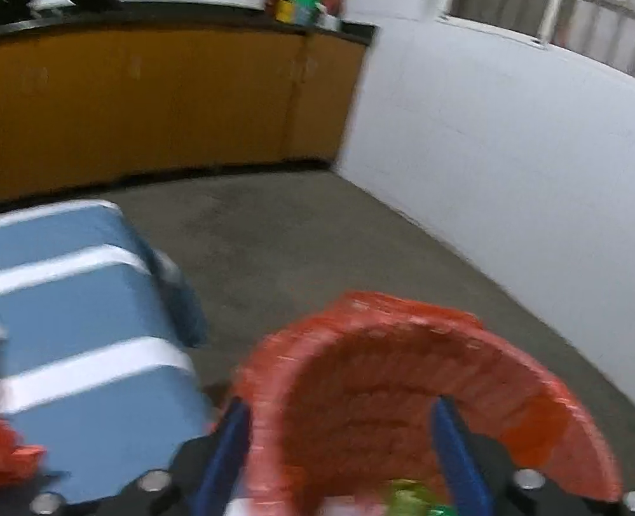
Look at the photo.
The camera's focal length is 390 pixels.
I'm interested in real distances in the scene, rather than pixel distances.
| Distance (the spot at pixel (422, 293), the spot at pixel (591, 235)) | 65.7 centimeters. |
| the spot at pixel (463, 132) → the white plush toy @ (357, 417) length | Not in this picture. |
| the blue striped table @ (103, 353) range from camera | 22.9 centimeters. |
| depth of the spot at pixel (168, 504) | 6.5 centimeters. |
